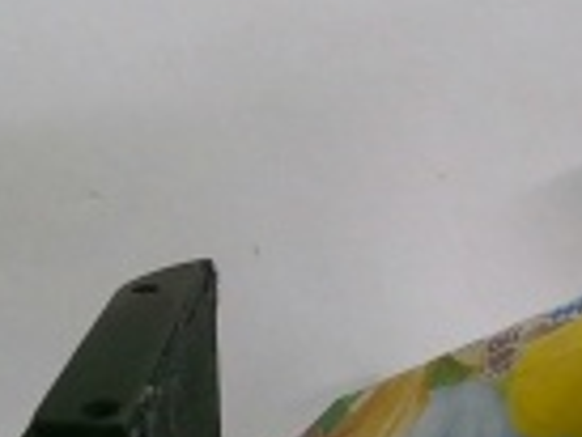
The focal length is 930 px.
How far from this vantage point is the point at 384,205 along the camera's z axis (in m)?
0.279

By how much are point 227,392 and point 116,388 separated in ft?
0.487

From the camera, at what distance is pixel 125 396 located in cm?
7.8

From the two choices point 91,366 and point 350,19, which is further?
point 350,19

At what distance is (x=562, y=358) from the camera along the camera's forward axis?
0.488 ft

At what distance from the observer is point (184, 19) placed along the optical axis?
0.889 feet

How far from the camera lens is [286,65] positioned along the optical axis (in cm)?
28.4

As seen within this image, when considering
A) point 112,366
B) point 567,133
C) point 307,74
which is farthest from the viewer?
point 567,133

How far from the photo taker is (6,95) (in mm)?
230

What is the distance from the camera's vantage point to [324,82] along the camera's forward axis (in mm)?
289

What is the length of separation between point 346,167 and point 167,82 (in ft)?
0.190

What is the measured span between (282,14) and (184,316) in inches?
8.22

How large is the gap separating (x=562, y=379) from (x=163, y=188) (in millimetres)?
127

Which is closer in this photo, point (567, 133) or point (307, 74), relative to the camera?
point (307, 74)

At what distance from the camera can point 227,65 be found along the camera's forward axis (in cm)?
27.2

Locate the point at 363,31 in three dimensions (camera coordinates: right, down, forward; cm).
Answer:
(2.4, -6.0, 30.9)

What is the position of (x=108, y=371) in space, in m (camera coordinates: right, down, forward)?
(-0.016, 0.014, 0.083)

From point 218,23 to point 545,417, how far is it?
0.171 metres

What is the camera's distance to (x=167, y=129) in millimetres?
250

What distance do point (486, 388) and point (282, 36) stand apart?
6.30 inches

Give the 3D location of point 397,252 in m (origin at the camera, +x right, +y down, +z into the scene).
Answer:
(0.032, 0.010, 0.274)

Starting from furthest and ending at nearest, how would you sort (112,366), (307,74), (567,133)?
(567,133), (307,74), (112,366)
